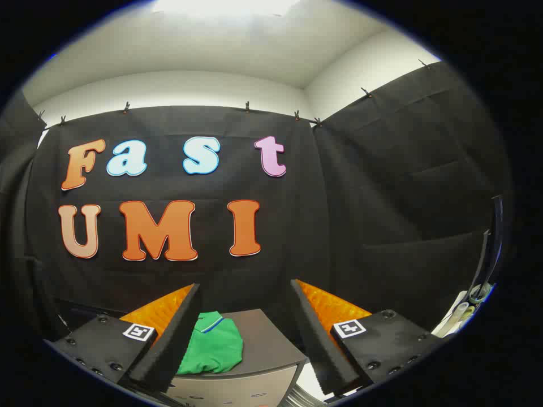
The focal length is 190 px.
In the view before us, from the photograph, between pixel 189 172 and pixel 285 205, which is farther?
pixel 285 205

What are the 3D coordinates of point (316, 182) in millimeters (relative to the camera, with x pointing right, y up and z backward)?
(333, 179, -1332)

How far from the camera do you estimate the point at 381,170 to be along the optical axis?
39.24 inches

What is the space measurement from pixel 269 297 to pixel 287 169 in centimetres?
95.5

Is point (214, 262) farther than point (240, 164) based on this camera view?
No

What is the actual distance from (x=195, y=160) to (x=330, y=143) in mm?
1006

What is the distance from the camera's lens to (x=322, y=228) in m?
1.258

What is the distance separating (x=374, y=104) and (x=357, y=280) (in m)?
1.362

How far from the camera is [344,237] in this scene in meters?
1.190

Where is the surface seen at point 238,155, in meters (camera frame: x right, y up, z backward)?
(-0.198, 0.347, -1.120)

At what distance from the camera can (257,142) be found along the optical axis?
1.210m

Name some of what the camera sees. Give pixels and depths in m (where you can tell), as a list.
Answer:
- green garment (212, 346)
- grey cabinet (269, 345): 0.317 m

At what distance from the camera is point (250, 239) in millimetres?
1011

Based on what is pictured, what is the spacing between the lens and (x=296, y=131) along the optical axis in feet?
4.616

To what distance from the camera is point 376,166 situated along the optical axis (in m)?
1.029

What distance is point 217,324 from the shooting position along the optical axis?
38.7cm

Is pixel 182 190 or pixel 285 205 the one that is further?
pixel 285 205

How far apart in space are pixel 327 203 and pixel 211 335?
1214 millimetres
